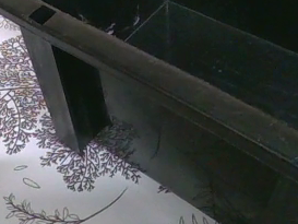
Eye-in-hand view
the black bin at (240, 43) camera range (m)	0.227
camera depth of the spot at pixel (103, 47) (m)	0.121
the spot at pixel (225, 21) depth from viewpoint (m)	0.233
the black bin at (240, 43) → the spot at pixel (230, 198) length (m)	0.104
